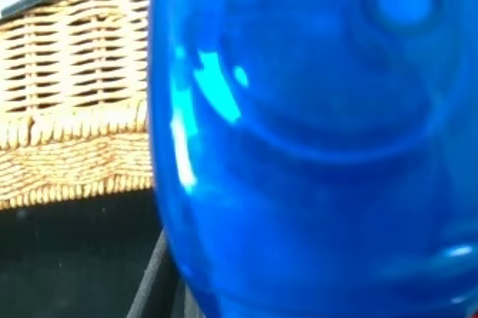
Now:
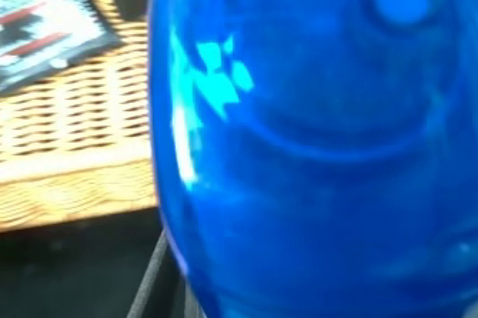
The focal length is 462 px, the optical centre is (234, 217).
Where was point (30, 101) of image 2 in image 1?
out of view
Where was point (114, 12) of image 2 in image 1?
out of view
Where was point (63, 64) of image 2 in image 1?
[2, 15]
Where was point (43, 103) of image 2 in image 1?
out of view
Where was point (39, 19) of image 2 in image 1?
out of view
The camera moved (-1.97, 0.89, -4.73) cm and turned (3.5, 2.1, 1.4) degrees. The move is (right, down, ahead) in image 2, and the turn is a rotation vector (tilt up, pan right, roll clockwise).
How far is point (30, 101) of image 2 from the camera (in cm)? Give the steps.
Match in image 1: out of view, so can't triangulate
Estimated depth ~ 25.4 cm
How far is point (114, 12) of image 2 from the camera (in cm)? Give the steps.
Match in image 1: out of view, so can't triangulate
Estimated depth ~ 26.8 cm
